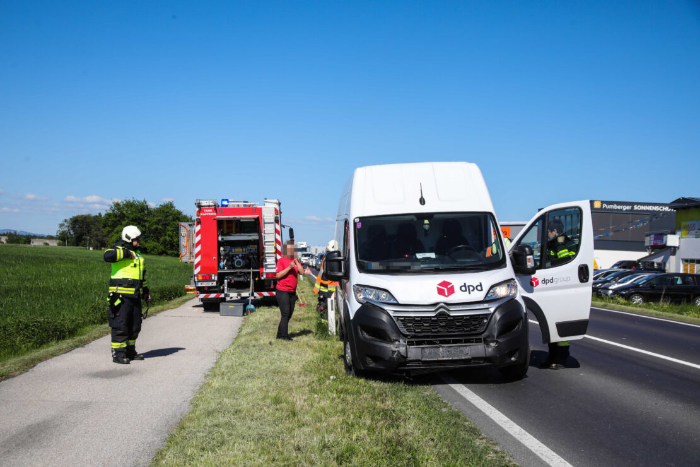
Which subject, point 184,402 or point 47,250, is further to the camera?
point 47,250

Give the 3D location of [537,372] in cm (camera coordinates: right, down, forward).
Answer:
(261, 193, 761)

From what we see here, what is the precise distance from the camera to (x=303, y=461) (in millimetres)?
4156

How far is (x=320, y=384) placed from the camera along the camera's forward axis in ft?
21.5

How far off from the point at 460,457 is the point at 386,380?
277cm

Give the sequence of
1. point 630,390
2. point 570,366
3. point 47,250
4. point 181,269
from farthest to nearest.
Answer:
point 47,250, point 181,269, point 570,366, point 630,390

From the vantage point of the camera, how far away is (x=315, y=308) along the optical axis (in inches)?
665

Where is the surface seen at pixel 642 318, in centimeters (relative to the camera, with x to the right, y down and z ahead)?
(877, 254, 1634)

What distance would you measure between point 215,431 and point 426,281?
279 cm

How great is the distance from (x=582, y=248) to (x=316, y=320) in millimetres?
7522

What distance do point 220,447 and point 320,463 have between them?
0.89 meters

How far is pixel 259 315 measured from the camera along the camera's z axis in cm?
1497

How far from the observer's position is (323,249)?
72625mm

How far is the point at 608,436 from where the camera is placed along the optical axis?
4816 millimetres

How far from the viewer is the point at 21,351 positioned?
8852 mm

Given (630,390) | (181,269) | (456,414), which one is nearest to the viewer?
(456,414)

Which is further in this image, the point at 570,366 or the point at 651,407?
the point at 570,366

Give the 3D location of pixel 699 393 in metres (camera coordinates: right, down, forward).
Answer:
(4.06, 1.86, 6.36)

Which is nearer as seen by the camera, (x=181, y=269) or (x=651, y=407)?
(x=651, y=407)

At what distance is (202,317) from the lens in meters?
14.9

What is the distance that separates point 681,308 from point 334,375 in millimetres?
16792

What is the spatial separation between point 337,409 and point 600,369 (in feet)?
14.5

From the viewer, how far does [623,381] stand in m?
7.07
